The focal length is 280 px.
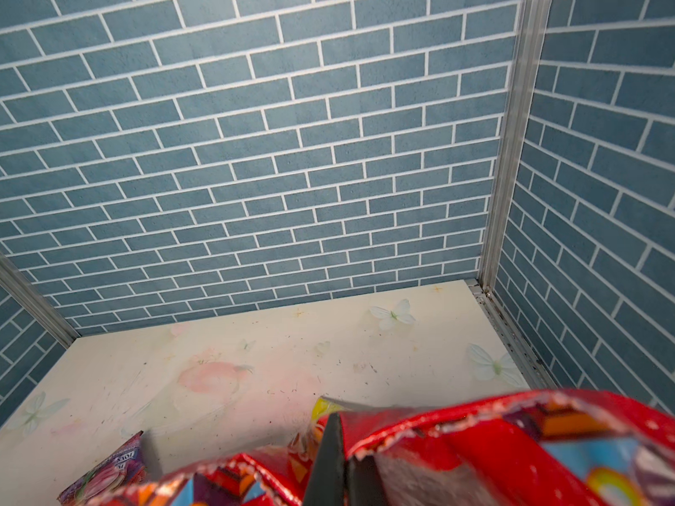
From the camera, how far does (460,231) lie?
2.346 feet

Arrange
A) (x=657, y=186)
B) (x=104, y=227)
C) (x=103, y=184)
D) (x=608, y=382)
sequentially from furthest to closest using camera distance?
(x=104, y=227)
(x=103, y=184)
(x=608, y=382)
(x=657, y=186)

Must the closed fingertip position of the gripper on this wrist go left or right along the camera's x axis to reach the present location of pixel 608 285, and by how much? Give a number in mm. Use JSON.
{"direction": "right", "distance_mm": 397}

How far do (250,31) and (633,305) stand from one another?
0.693 meters

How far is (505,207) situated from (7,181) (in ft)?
3.542

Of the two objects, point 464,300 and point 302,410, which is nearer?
point 302,410

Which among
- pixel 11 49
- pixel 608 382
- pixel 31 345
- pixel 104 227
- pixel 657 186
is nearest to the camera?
pixel 657 186

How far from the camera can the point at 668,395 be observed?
1.114 feet

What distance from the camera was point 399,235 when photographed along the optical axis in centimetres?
71.5

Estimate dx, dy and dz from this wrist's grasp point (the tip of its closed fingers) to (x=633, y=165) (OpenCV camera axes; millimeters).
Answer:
(370, -157, 264)

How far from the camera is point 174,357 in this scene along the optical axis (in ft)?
2.316

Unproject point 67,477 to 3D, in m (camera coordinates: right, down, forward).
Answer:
(-0.502, 0.390, 0.516)

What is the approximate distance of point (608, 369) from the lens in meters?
0.424

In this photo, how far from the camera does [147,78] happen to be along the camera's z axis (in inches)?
20.58

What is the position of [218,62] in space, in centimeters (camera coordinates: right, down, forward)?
(-20.7, -31.1, 51.3)

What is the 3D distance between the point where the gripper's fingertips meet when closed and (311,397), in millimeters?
525

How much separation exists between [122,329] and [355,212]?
0.774 meters

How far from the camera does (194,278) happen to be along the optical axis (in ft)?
2.508

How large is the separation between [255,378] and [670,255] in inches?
27.18

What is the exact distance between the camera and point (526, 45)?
50.4 centimetres

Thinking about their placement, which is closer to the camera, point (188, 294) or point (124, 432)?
point (124, 432)

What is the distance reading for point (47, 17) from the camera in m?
0.476

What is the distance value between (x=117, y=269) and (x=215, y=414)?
17.80 inches

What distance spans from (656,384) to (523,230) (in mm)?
326

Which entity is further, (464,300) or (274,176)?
(464,300)

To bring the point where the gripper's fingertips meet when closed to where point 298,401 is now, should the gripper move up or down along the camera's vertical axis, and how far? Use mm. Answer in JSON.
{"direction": "down", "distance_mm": 226}

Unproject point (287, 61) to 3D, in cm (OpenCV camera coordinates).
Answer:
(-8.7, -31.6, 51.7)
